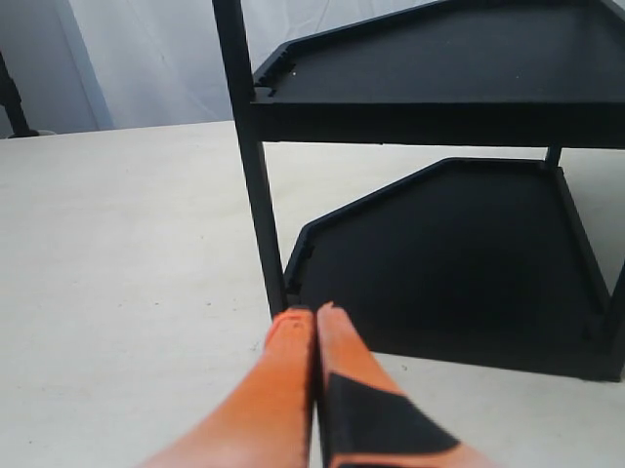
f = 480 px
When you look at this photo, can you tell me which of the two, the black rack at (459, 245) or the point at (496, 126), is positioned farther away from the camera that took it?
the black rack at (459, 245)

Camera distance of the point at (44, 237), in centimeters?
49.2 centimetres

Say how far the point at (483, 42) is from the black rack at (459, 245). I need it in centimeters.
17.2 centimetres

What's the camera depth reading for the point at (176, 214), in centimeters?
51.1 centimetres

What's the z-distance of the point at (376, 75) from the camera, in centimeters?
27.9 centimetres

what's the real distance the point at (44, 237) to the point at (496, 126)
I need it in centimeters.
44.8 centimetres

